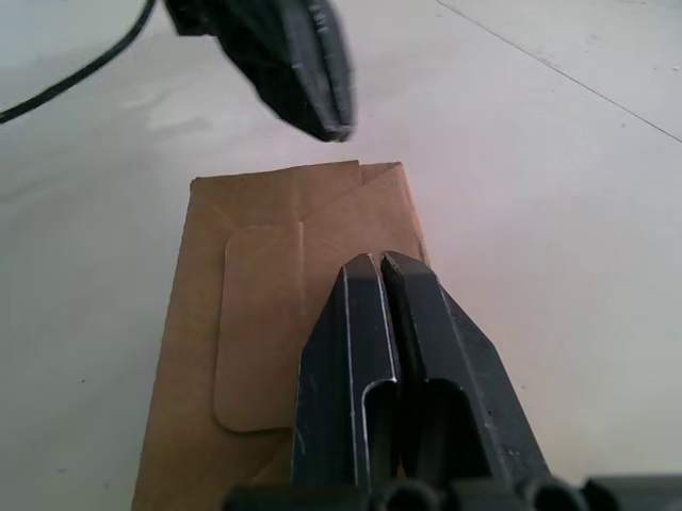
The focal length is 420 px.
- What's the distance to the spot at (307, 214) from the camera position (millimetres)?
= 122
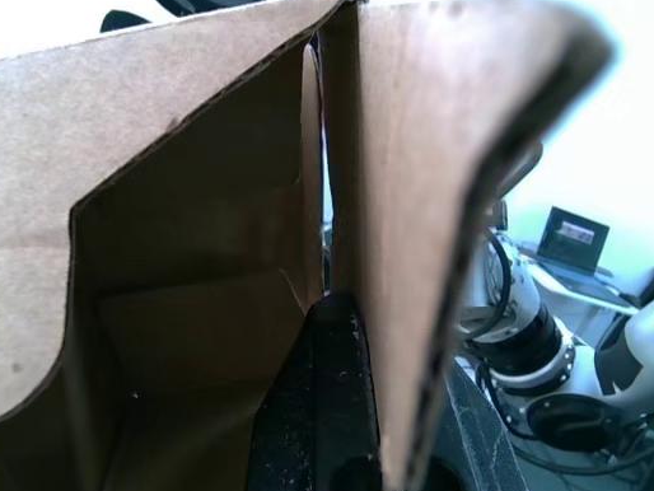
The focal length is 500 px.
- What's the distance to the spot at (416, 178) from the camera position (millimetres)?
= 56
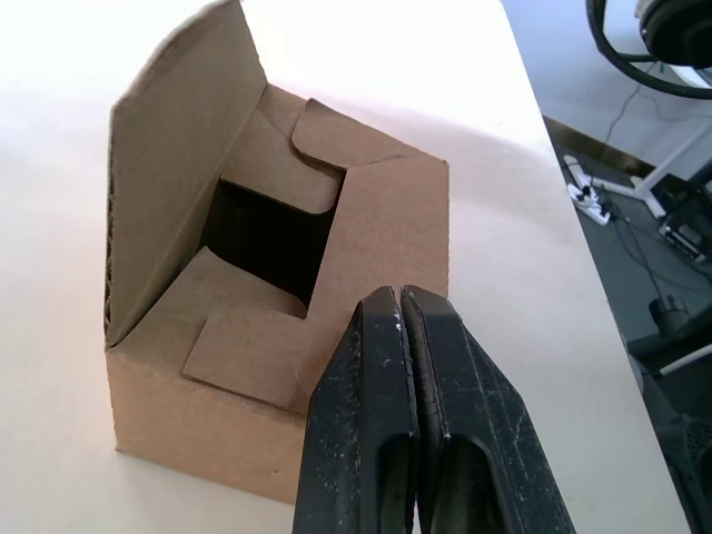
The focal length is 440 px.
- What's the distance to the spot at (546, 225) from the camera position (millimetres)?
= 276
